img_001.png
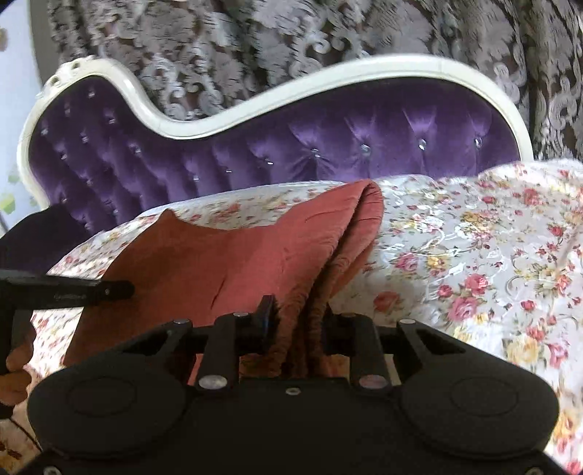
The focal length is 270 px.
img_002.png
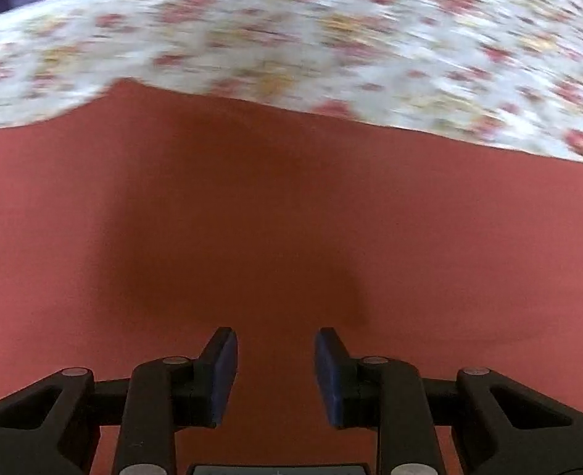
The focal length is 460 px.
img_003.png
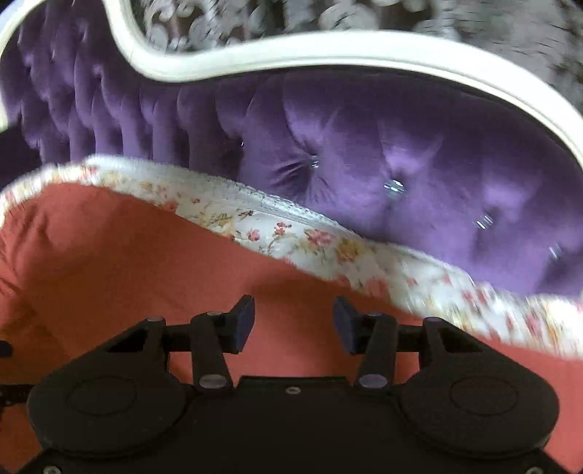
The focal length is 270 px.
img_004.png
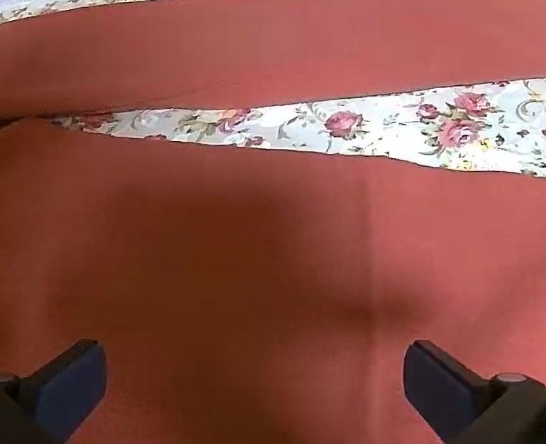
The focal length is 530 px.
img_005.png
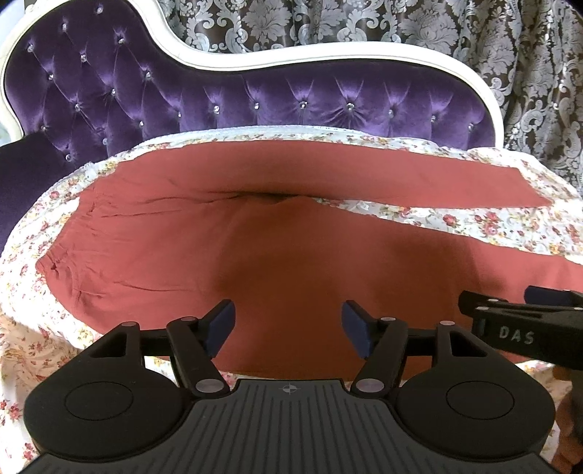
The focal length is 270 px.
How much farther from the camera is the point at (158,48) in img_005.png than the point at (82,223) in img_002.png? 22.9 centimetres
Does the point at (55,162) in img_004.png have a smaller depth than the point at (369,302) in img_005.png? no
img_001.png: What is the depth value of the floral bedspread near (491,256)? 21.8 centimetres
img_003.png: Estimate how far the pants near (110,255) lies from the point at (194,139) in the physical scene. 19.0 centimetres
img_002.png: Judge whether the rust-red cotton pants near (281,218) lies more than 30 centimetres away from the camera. no
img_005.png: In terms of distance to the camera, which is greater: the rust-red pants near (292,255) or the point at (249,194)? the point at (249,194)
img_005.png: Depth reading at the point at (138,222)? 30.8 centimetres
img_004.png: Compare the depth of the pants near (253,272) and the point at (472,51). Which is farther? the point at (472,51)
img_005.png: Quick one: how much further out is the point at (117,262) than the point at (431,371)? 20.9 centimetres
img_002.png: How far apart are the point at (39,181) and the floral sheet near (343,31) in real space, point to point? 23.6 centimetres
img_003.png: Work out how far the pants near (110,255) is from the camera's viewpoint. 22.5 centimetres
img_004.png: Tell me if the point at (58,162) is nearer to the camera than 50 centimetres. yes
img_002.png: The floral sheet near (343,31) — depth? 31.9 centimetres
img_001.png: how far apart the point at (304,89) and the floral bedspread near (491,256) 38.5 centimetres
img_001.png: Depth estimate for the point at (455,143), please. 35.7 centimetres
